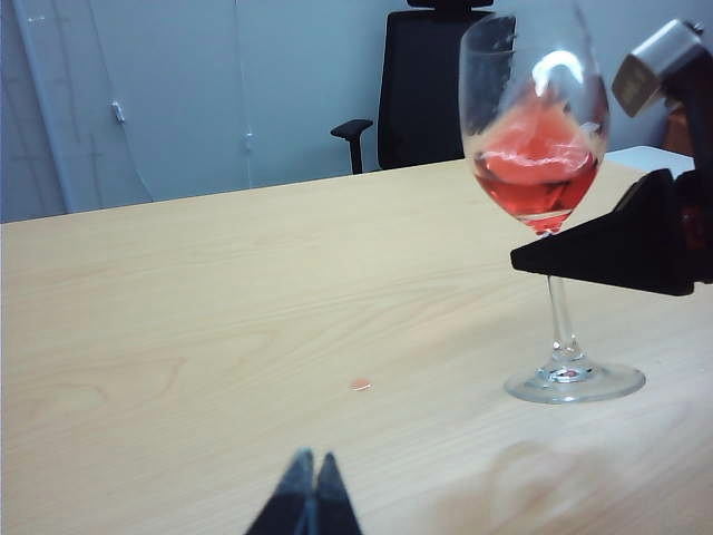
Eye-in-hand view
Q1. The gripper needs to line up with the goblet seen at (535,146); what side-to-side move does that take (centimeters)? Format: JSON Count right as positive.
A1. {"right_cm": 9.1}

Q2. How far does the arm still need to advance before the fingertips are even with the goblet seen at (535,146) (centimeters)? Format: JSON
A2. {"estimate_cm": 18.5}

